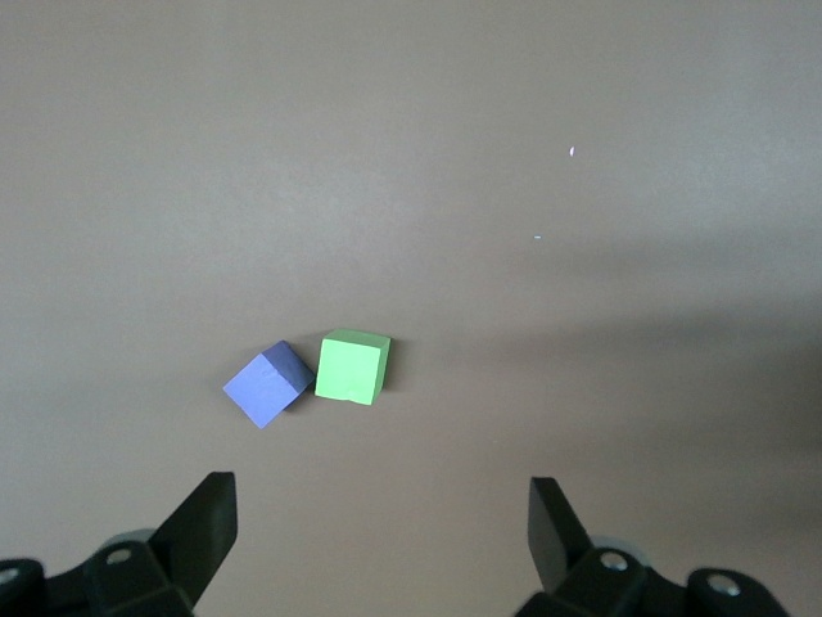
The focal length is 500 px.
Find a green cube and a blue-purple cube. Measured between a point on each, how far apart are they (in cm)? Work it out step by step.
Green cube: at (352, 356), depth: about 49.8 cm
Blue-purple cube: at (275, 378), depth: about 51.0 cm
Difference across the image: about 8.4 cm
Depth difference = 51.0 - 49.8 = 1.2 cm
Total distance = sqrt(difference across the image^2 + depth difference^2) = sqrt(8.4^2 + 1.2^2) = 8.5 cm
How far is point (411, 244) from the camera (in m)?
0.53
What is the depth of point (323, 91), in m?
0.52
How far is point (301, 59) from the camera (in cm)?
51.4
